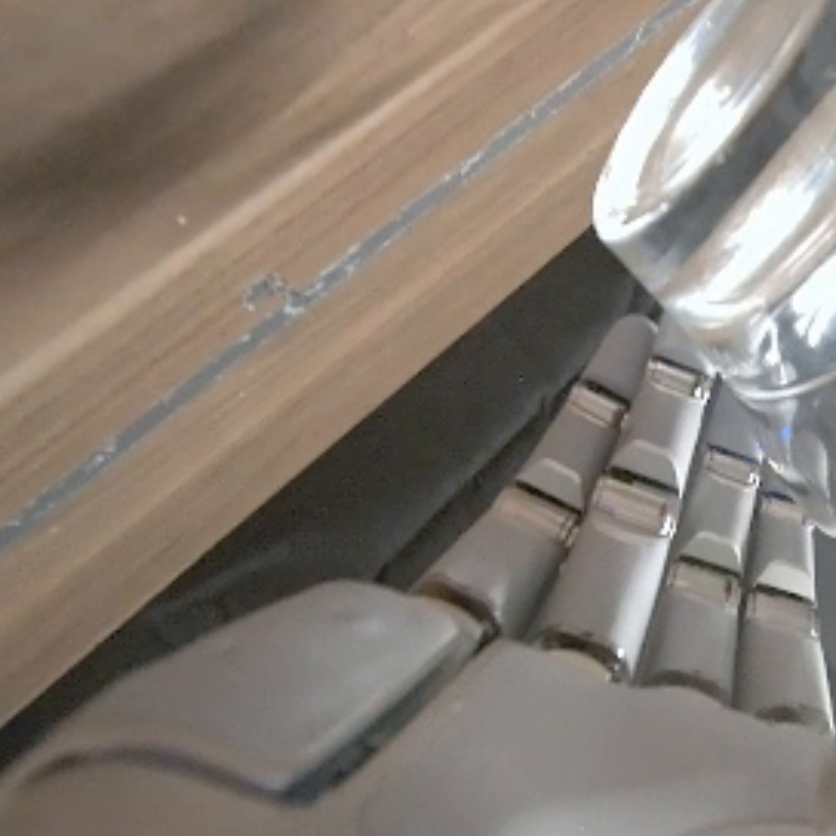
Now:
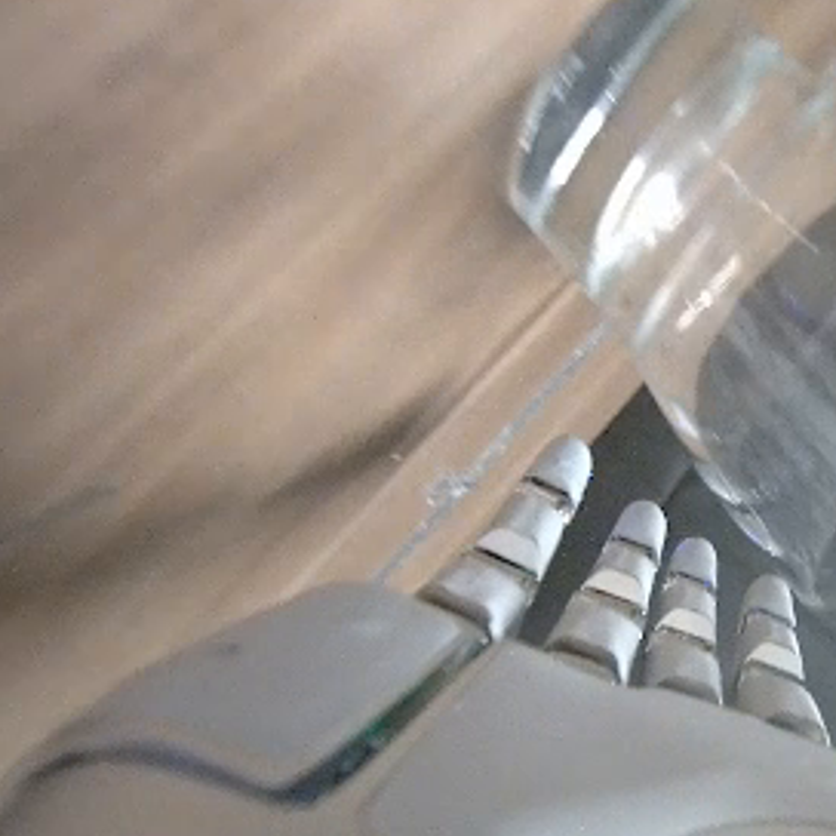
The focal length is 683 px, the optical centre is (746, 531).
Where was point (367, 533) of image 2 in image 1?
[151, 323]
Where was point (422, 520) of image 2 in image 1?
[242, 329]
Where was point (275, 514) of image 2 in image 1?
out of view
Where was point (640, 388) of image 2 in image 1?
[543, 269]
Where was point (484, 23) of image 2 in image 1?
out of view
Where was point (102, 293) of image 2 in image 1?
out of view
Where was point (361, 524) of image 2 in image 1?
[137, 305]
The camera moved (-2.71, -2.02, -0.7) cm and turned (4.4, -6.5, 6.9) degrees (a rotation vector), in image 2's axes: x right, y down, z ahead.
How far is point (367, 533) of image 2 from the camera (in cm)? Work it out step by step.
In image 1: (151, 323)
Lens distortion: small, but non-square pixels can throw off triangulation
Depth ≈ 22.3 cm
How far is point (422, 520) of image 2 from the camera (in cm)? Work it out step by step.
In image 1: (242, 329)
Lens distortion: small, but non-square pixels can throw off triangulation
Depth ≈ 27.2 cm
